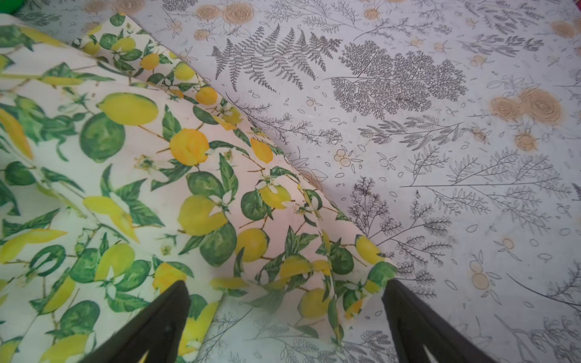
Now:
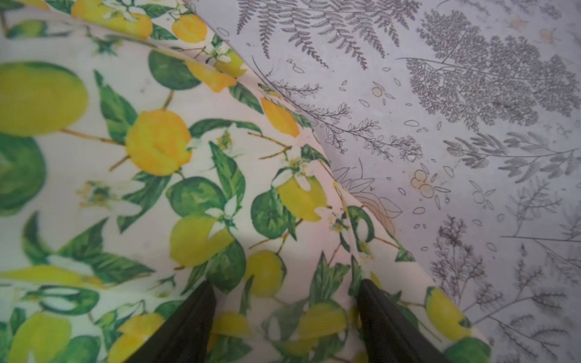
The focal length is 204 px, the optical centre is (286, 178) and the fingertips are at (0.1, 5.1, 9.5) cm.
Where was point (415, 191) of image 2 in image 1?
[337, 163]
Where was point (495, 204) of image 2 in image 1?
[396, 166]
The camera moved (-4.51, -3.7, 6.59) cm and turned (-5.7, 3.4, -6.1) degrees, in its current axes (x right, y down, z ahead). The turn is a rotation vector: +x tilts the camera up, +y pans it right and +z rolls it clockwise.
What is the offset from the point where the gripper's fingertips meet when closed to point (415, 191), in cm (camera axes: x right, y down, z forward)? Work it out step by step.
Same point in image 1: (337, 163)
Lens distortion: small
Without the rotation = (337, 163) rotated by (5.7, -3.4, 6.1) degrees = (327, 148)
Disparity in x = 327 − 415 = -88 px
Pixels from centre = 327 − 286 = 41 px
Depth = (focal length × move right − pixels from centre × move ahead) ÷ disparity = (204 × (-4.51) − 41 × 6.59) ÷ (-88) = (-920.04 − 270.19) ÷ (-88) = -1190.23 ÷ (-88) = 13.5 cm
Right of the camera = (x − centre x) × depth ÷ focal length = (415 − 286) × 13.5 ÷ 204 = 8.5 cm
Down from the camera = (y − centre y) × depth ÷ focal length = (191 − 178) × 13.5 ÷ 204 = 0.9 cm
Offset = (right, down, depth) − fingertips = (8.5, 0.9, 13.5) − (0.1, 5.1, 9.5) = (8.4, -4.2, 4.0) cm
Between the fingers? no
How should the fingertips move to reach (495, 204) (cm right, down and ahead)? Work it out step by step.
Same point in image 1: (396, 166)
Lens distortion: small
Without the rotation = (396, 166) rotated by (5.7, -3.4, 6.1) degrees = (383, 157)
Disparity in x = 383 − 495 = -112 px
Pixels from centre = 383 − 286 = 97 px
Depth = (focal length × move right − pixels from centre × move ahead) ÷ disparity = (204 × (-4.51) − 97 × 6.59) ÷ (-112) = (-920.04 − 639.23) ÷ (-112) = -1559.27 ÷ (-112) = 13.9 cm
Right of the camera = (x − centre x) × depth ÷ focal length = (495 − 286) × 13.9 ÷ 204 = 14.2 cm
Down from the camera = (y − centre y) × depth ÷ focal length = (204 − 178) × 13.9 ÷ 204 = 1.8 cm
Offset = (right, down, depth) − fingertips = (14.2, 1.8, 13.9) − (0.1, 5.1, 9.5) = (14.1, -3.3, 4.4) cm
Between the fingers? no
